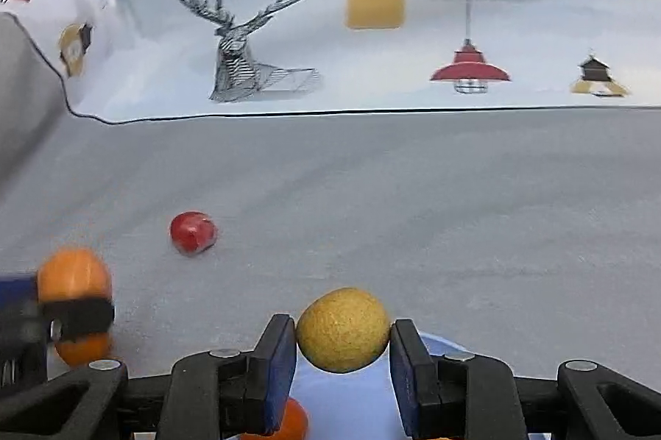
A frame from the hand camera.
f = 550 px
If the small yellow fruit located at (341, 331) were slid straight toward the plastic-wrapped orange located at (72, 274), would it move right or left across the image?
left
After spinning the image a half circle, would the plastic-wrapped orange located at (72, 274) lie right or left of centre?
right
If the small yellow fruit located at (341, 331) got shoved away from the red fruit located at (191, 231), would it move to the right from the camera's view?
yes
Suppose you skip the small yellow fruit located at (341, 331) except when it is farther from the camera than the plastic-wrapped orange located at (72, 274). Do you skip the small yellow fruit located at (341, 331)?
yes
